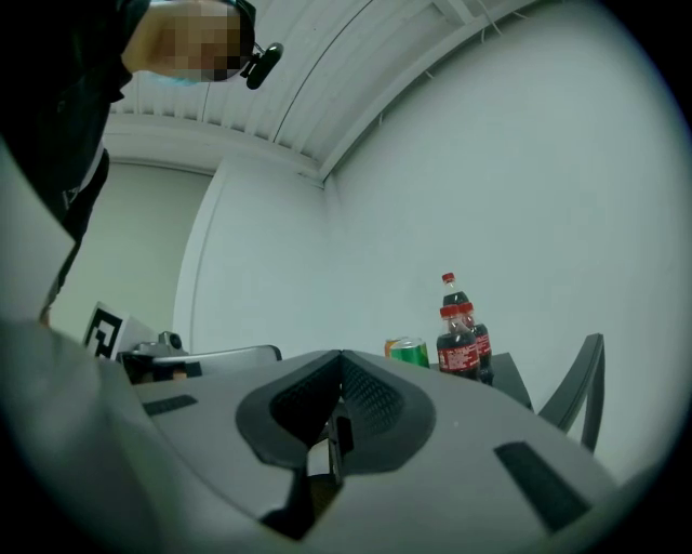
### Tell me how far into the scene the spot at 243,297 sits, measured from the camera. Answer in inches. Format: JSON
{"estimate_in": 32.7}

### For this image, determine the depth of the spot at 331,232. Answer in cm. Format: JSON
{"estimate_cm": 137.4}

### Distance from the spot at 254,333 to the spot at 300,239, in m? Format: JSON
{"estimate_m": 0.727}

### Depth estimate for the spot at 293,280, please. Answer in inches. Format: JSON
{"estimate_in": 41.3}

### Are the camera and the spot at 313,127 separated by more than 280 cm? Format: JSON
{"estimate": false}

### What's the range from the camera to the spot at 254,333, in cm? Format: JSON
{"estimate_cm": 79.5}

